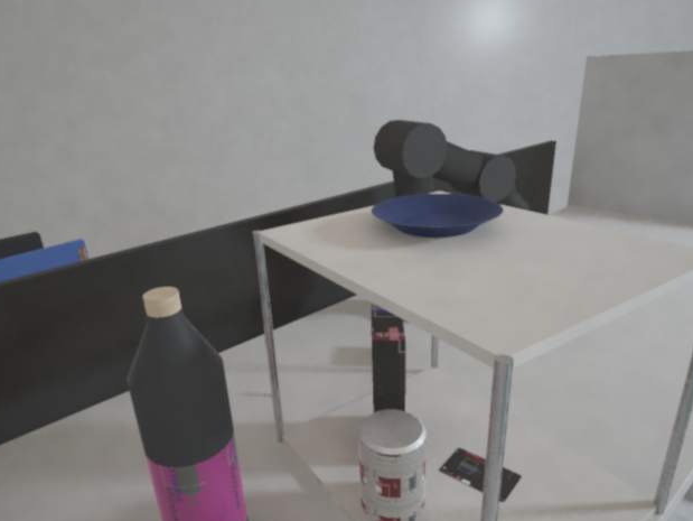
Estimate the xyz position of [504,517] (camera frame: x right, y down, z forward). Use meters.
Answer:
(0.177, 0.289, 0.570)

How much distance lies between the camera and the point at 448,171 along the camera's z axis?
3.301ft

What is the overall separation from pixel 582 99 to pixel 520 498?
147.5 cm

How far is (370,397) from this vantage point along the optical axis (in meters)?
0.792

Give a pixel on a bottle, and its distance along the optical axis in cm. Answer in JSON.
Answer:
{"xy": [189, 443], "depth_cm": 45.2}

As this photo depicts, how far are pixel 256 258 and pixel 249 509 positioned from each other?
0.998 ft

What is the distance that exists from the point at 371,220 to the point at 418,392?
313 mm

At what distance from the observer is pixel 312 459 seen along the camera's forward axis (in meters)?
0.664

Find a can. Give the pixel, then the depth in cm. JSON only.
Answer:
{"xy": [392, 467], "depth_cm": 52.7}

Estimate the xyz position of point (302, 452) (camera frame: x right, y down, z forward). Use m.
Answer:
(-0.059, 0.259, 0.679)

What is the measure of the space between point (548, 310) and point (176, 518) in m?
0.393

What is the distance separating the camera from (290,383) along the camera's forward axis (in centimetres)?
85.3

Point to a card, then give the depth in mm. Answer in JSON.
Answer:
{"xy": [474, 472], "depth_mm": 634}

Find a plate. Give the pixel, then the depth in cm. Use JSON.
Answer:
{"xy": [437, 214], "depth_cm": 63.3}

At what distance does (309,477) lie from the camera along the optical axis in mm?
649

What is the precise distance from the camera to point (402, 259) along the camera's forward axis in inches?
19.82

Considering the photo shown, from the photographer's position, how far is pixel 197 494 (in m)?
0.472

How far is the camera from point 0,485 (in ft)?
2.134
